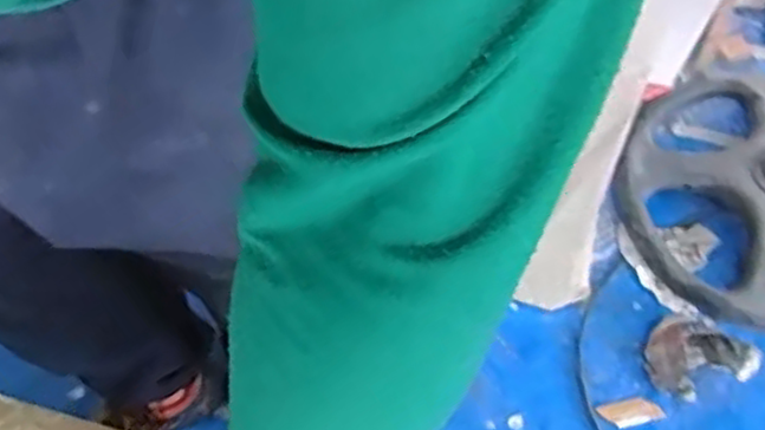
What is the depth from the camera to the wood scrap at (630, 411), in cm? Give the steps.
Opposite edges: (602, 418), (659, 405)
Actual size across the view: about 8.8 cm
Size in the image = sqrt((659 - 602)^2 + (418 - 405)^2) = 58 px
Focal length: about 820 px
Distance from the camera = focal length * actual size / size in the image = 820 * 8.8 / 58 = 124.4 cm
